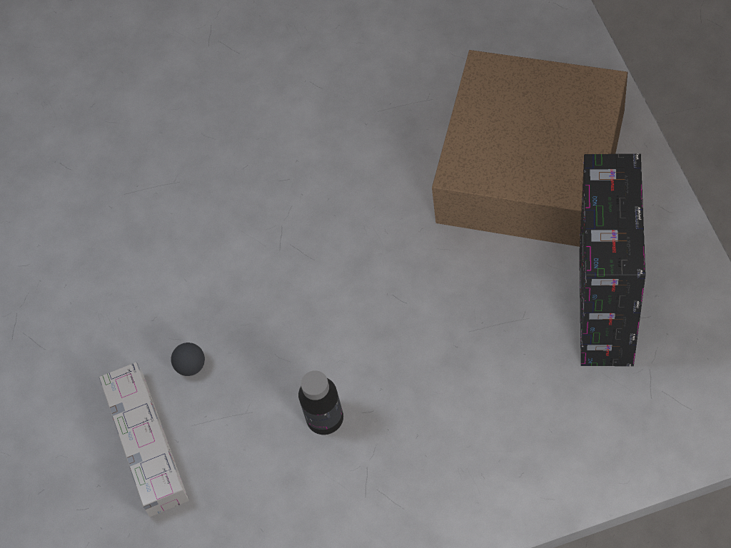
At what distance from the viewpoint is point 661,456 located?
166.3 cm

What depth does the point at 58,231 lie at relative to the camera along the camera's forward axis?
189.2cm

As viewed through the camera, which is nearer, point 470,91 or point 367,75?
point 470,91

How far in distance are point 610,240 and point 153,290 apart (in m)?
0.592

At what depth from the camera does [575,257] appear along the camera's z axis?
1799 mm

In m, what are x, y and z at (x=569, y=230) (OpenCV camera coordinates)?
(0.244, -0.052, 1.777)

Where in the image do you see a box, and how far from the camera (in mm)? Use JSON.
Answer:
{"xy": [611, 259], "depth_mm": 1546}

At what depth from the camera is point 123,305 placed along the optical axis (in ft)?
6.001

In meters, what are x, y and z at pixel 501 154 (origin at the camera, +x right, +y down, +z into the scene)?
(0.163, -0.143, 1.783)

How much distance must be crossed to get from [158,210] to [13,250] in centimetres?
19.0

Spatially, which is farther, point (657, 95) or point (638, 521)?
point (657, 95)

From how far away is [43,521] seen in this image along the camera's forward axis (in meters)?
1.698

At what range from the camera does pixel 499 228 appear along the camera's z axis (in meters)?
1.814

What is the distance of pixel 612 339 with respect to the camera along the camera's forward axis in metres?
1.663

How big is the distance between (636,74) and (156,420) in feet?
5.294

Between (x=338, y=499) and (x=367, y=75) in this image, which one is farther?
(x=367, y=75)

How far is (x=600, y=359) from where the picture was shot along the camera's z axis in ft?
5.610

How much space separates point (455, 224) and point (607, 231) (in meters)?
0.305
